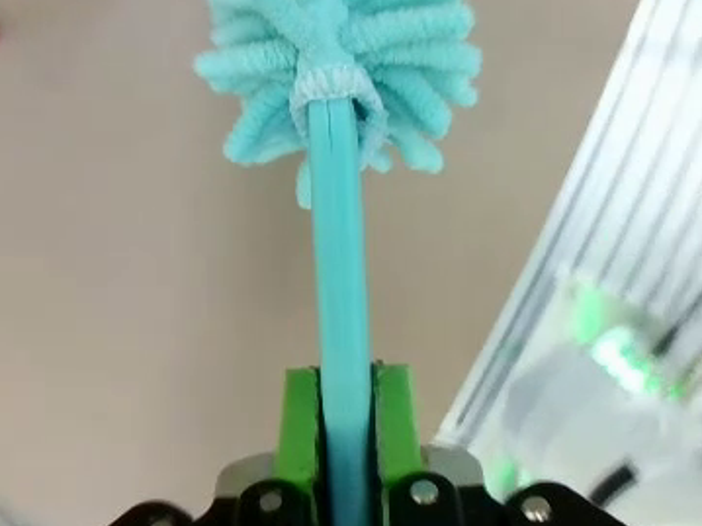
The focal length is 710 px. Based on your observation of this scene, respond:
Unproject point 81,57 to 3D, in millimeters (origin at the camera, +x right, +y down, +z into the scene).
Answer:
(-168, -127, 408)

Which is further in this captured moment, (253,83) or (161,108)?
(161,108)

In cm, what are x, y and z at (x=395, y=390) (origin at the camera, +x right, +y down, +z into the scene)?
(0.9, 2.5, 13.6)

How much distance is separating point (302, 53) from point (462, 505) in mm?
87

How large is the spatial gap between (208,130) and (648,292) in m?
0.439

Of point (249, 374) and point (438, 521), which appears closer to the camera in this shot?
point (438, 521)

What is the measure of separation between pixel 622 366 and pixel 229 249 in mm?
360

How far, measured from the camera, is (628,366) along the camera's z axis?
0.591 meters

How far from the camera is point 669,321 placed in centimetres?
64.4

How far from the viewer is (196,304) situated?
0.462 metres

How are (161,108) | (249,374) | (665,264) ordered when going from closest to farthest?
(161,108), (249,374), (665,264)

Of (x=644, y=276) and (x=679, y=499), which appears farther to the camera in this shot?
(x=644, y=276)

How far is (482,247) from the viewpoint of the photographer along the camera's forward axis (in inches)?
18.34

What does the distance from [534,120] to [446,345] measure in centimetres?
16.2

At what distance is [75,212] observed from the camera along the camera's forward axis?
0.437 metres

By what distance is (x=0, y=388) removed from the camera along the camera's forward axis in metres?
0.469

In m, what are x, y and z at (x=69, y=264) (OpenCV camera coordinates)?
(-0.187, 0.003, 0.447)

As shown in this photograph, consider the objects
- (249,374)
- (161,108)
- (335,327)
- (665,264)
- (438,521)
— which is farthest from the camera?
(665,264)

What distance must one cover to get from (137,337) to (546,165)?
296 mm

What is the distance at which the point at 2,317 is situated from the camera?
17.88 inches

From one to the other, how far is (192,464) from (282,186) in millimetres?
216

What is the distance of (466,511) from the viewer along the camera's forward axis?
10.6 centimetres

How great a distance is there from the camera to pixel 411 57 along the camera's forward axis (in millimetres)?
139
